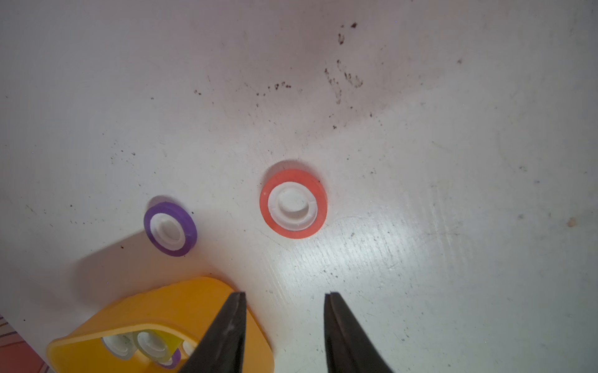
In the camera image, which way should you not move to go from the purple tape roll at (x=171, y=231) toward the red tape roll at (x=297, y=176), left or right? left
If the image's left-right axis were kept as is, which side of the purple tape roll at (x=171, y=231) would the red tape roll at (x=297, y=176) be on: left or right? right
